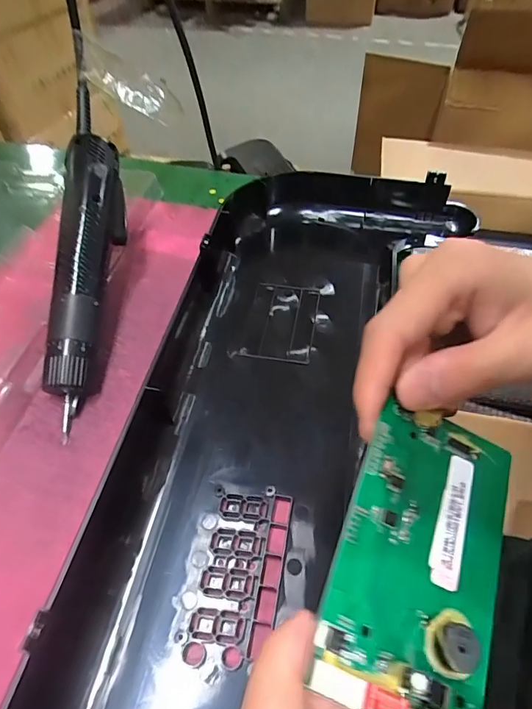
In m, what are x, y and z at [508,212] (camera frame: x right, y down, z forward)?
(0.491, -0.286, 0.912)

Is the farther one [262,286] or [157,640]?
[262,286]

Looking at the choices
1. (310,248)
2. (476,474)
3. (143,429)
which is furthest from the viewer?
(310,248)

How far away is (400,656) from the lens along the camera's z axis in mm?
141

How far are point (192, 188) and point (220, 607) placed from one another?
1.294 feet

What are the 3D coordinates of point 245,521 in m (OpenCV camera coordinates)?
(-0.011, 0.090, 0.241)

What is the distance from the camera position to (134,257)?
15.39 inches

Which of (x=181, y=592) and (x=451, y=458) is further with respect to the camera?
(x=181, y=592)

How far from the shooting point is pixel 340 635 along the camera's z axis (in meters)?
0.14

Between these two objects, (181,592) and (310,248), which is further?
(310,248)

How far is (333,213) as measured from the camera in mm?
405

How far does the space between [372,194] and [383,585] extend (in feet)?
1.09

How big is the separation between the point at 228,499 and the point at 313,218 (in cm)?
26.6

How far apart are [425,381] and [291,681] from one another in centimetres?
10.9

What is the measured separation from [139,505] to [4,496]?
0.08m

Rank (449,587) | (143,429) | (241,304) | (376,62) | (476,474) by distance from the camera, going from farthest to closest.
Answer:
(376,62), (241,304), (143,429), (476,474), (449,587)

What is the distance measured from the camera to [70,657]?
0.670 ft

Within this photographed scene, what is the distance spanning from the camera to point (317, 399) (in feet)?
1.03

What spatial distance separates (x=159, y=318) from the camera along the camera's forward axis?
13.61 inches

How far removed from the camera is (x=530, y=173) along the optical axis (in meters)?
1.03

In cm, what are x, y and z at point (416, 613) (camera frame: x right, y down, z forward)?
(5.0, 8.6, 14.9)

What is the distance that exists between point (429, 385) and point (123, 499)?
0.568 ft

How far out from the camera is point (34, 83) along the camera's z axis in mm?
1222
